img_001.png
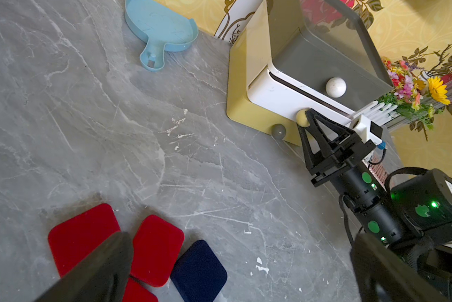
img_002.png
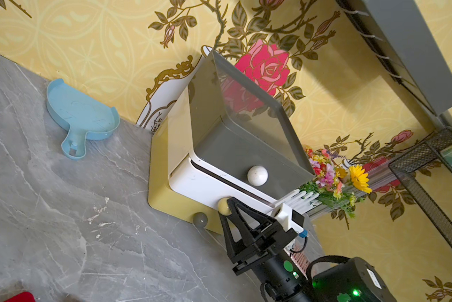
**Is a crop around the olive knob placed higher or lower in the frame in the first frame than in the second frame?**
higher

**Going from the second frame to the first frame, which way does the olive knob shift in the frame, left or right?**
right

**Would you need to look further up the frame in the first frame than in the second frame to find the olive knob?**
yes

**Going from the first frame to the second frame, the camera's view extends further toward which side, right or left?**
right

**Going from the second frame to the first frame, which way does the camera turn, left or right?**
left

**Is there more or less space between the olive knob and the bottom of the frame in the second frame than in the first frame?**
less

